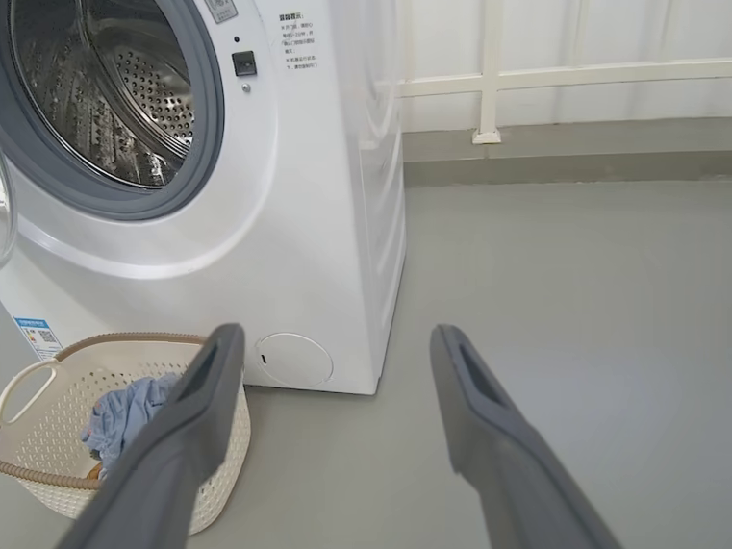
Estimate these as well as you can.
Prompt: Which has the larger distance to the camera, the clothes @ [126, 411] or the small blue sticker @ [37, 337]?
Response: small blue sticker

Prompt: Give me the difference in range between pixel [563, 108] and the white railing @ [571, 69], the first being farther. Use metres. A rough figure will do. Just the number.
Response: 0.19

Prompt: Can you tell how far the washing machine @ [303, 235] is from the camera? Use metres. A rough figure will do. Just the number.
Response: 0.51

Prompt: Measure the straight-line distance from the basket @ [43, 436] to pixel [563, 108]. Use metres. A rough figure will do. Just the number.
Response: 1.37

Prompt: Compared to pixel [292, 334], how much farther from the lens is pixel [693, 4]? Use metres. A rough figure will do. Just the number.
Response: 0.47

